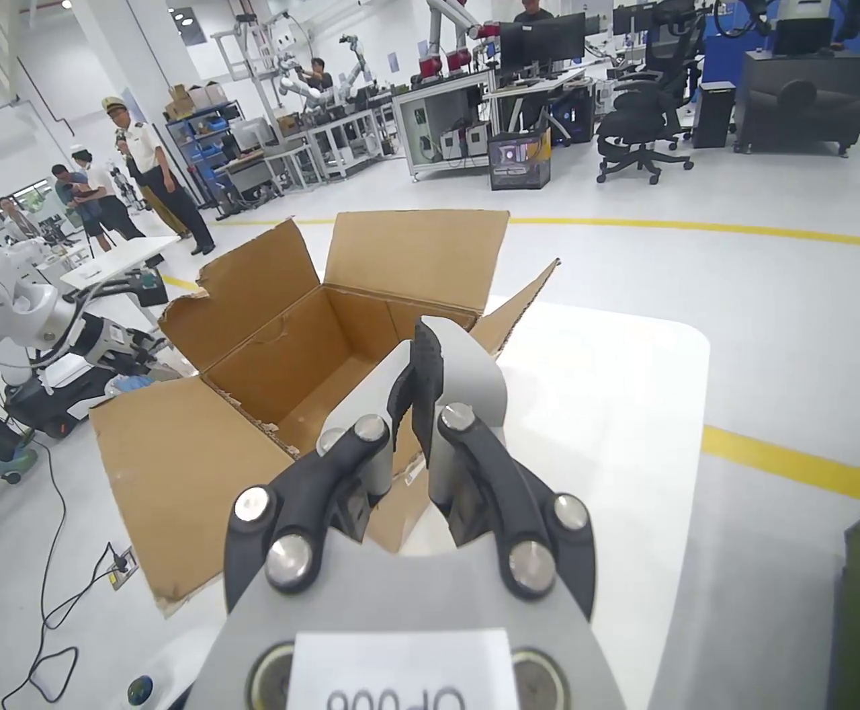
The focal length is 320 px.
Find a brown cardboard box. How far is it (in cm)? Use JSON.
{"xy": [279, 346], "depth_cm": 50.8}
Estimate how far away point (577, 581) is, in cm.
6.0
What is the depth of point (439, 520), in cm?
36.5
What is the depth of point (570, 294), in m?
1.542
